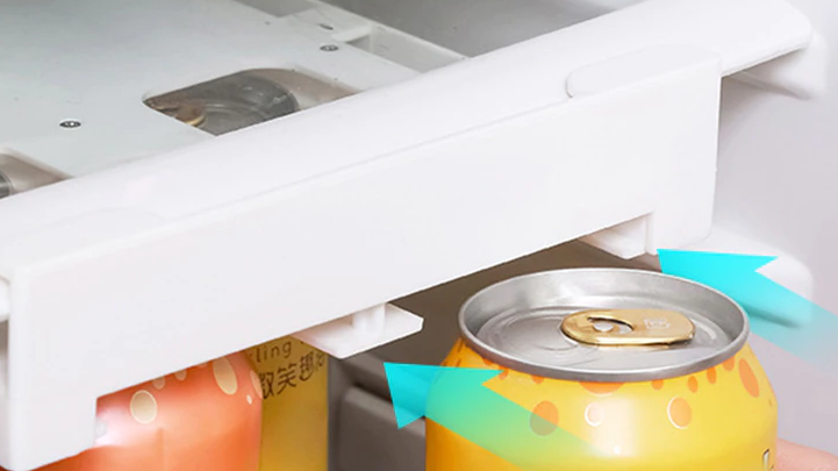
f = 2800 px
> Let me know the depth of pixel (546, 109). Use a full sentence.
Looking through the camera, pixel (546, 109) is about 21.0 inches away.
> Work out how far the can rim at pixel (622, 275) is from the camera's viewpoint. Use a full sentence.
The distance from the camera to the can rim at pixel (622, 275) comes out to 21.6 inches.
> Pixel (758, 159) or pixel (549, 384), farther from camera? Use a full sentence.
Checking pixel (758, 159) against pixel (549, 384), the farther from the camera turns out to be pixel (758, 159).
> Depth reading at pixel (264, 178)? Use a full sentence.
In this image, the depth of pixel (264, 178) is roughly 20.0 inches.
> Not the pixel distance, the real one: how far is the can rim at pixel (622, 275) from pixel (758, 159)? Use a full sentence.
Going straight from the can rim at pixel (622, 275) to pixel (758, 159) covers 3.9 inches.
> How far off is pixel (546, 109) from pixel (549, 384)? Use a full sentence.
The segment joining pixel (549, 384) and pixel (546, 109) has a length of 2.3 inches.
